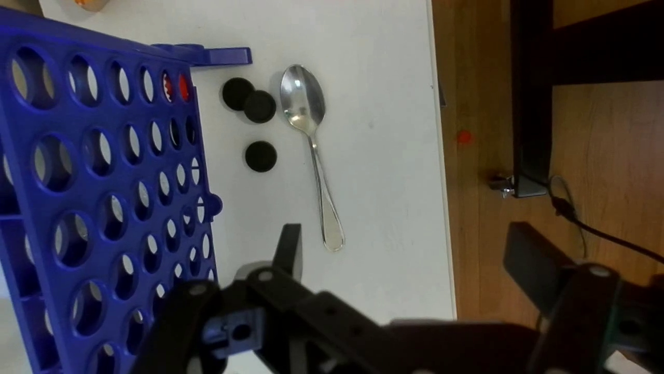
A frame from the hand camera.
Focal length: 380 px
Depth-wise, pixel column 250, row 65 exceeds pixel column 59, row 185 by 197 millimetres.
From the viewpoint of this photo, pixel column 631, row 341 is 114 millimetres away.
Pixel column 558, row 316 is at a depth of 89 millimetres.
The z-distance from the camera to pixel column 279, row 51 is 363 millimetres.
The z-distance from the camera to pixel column 67, row 43 is 175 millimetres.
In this image, the depth of pixel column 92, row 347 is roughly 177 millimetres.
